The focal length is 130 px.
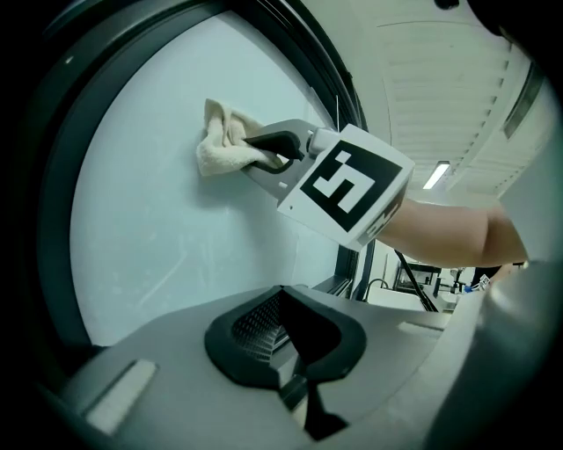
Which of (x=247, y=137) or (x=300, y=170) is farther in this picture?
(x=247, y=137)

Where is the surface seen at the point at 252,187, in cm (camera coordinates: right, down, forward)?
(-5.3, -6.3, 22.8)

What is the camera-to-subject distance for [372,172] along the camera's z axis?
7.1 cm

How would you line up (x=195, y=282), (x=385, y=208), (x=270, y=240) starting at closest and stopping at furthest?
(x=385, y=208)
(x=195, y=282)
(x=270, y=240)

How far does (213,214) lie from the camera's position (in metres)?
0.180

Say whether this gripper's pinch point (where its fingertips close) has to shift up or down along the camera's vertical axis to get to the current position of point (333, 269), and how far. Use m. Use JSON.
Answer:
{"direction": "down", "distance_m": 0.173}

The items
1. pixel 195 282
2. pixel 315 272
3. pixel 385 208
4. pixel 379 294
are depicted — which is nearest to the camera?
pixel 385 208

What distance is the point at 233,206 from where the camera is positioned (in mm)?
204

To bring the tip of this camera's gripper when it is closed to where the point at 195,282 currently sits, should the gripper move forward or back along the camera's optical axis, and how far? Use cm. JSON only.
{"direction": "forward", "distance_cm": 5.1}

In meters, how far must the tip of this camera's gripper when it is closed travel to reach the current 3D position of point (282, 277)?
0.215

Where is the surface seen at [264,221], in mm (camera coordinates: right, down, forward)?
(-34, -2, 256)

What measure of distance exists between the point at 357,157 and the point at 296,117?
0.349 m

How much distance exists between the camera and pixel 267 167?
15.5 centimetres

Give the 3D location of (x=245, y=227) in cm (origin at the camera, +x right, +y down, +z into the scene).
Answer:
(-6.2, 0.7, 22.4)

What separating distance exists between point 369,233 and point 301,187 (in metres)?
0.063

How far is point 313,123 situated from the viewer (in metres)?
0.389

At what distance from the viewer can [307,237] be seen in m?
0.386

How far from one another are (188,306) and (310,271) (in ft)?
1.155

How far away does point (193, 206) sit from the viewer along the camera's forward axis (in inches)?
6.21

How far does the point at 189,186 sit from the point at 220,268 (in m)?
0.128

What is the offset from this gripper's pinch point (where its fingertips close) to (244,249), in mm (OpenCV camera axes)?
(-72, -8, 115)

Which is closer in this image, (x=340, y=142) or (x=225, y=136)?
(x=340, y=142)

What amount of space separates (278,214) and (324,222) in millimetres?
203

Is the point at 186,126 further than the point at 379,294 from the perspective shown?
No

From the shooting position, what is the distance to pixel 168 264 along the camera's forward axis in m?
0.135

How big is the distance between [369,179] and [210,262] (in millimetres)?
210

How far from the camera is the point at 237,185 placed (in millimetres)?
206
